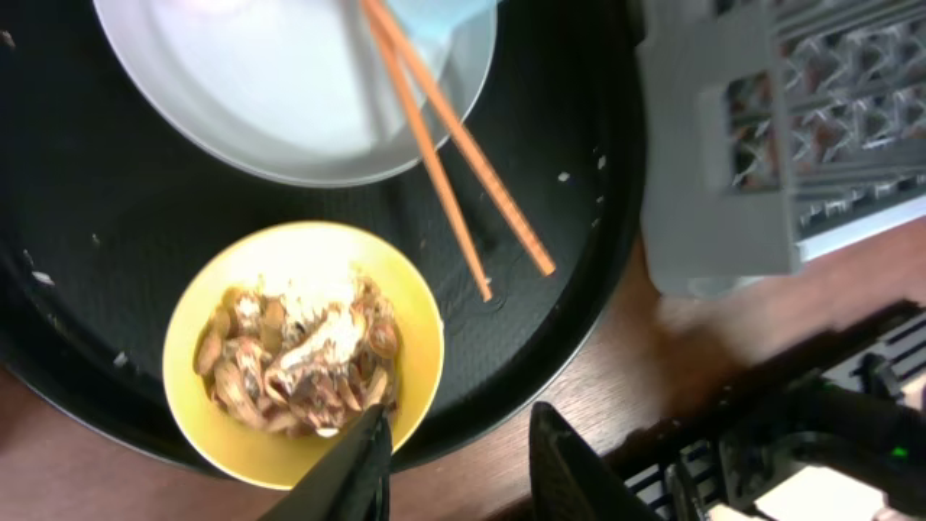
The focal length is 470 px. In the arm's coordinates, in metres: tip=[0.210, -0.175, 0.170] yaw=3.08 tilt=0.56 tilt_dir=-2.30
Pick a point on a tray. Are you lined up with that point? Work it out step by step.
Tray: at (123, 207)
Going straight down, the gripper lands at: (351, 317)
Gap right in the image ~ -0.105 m
Gap up in the image ~ 0.054 m
Image right, in the arm's axes = (cos(yaw), sin(yaw)) = (cos(3.08), sin(3.08)) = (-0.998, 0.062)
Image up, in the arm's axes = (-sin(yaw), cos(yaw)) = (-0.062, -0.998)
Move = gap right * image right + gap up * image up = -0.105 * (-0.998, 0.062) + 0.054 * (-0.062, -0.998) = (0.101, -0.060) m
Target = tip + move = (0.210, -0.175) + (0.101, -0.060) = (0.311, -0.235) m
Distance to move = sqrt(0.101**2 + (-0.060)**2) = 0.117 m
Lined up (within 0.02 m)? 0.117 >= 0.02, so no
